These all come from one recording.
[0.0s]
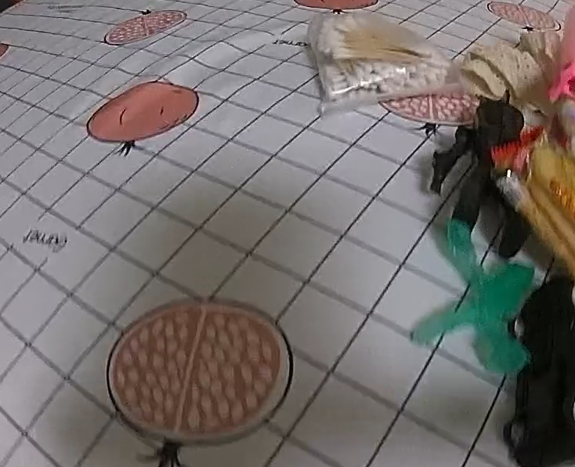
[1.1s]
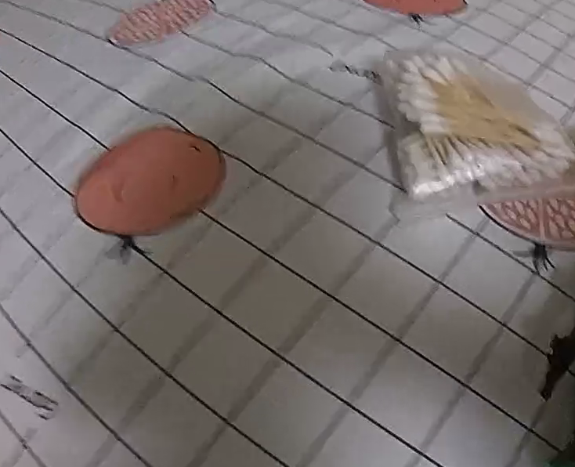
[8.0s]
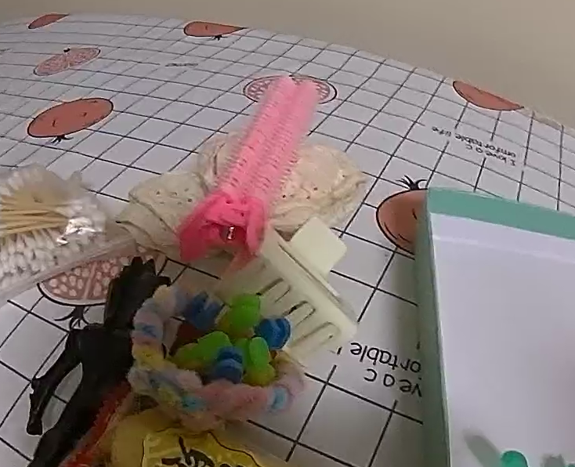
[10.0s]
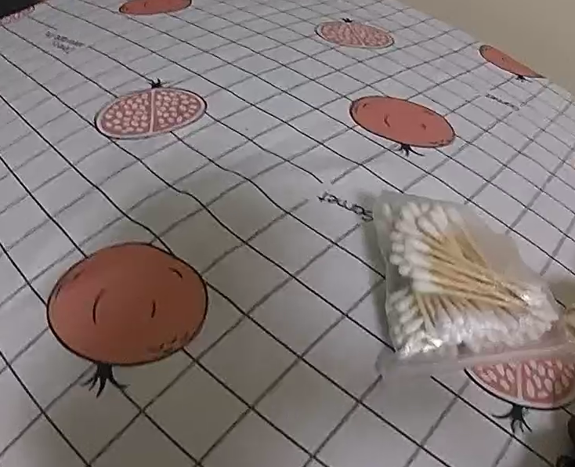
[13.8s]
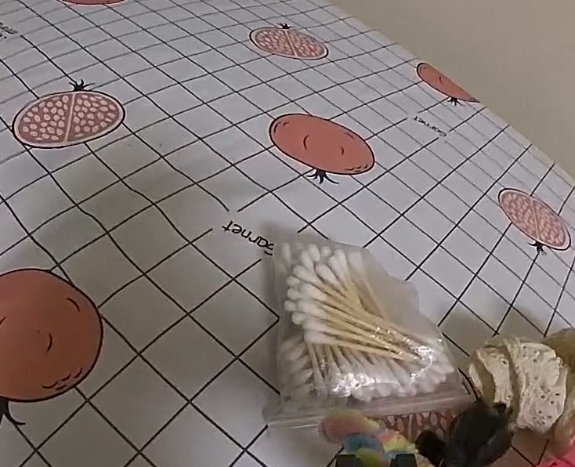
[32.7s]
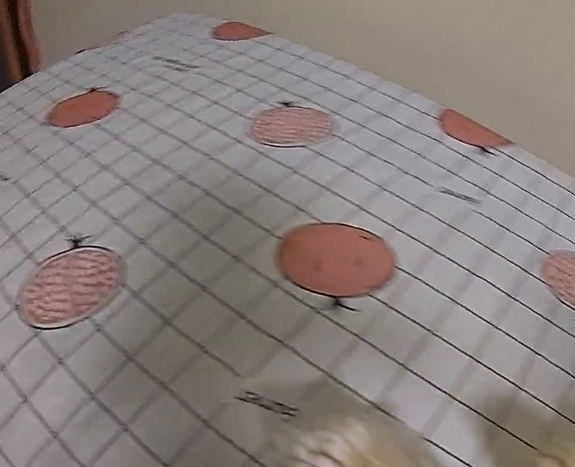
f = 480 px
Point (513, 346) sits 9.9 in from the camera.
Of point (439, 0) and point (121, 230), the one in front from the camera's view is point (121, 230).
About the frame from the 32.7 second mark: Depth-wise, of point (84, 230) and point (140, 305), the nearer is point (140, 305).
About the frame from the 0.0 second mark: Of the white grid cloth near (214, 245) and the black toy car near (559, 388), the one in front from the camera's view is the black toy car.
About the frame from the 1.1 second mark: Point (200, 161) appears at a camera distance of 8.5 in.
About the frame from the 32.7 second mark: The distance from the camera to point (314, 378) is 9.3 in.
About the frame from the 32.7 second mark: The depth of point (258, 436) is 8.4 in.
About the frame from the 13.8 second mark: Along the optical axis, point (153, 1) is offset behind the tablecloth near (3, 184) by 7.2 in.
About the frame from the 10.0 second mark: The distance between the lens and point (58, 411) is 6.3 in.
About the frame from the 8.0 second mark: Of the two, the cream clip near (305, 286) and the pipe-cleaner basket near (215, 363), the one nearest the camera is the pipe-cleaner basket.
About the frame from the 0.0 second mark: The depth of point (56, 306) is 7.8 in.
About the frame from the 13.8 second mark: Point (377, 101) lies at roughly 15.0 in from the camera.
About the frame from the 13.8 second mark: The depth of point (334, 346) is 7.4 in.
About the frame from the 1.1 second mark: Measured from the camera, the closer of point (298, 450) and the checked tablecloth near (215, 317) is point (298, 450).
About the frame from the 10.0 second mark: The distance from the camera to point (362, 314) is 8.0 in.
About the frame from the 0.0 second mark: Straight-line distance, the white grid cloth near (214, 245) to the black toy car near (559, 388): 5.9 in.
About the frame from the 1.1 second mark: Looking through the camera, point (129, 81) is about 10.1 in away.
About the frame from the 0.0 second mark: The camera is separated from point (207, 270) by 8.0 in.
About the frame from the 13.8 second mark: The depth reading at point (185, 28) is 15.1 in.
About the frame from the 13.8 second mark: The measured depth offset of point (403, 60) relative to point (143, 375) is 10.8 in.
